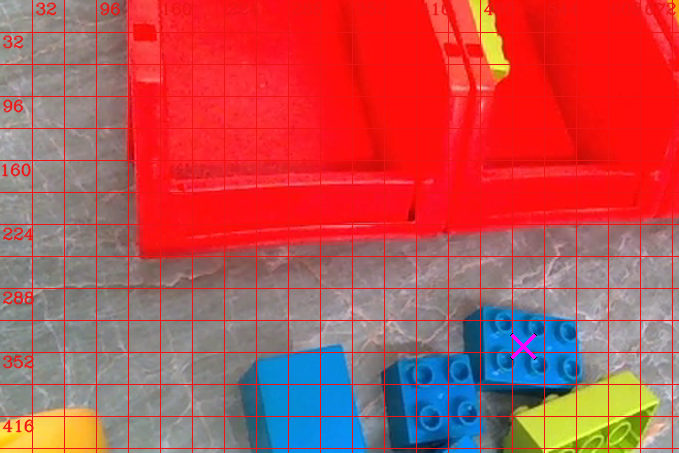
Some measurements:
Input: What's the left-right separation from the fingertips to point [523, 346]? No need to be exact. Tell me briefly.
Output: From here, 4 cm to the right.
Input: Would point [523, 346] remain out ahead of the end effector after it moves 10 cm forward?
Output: Yes.
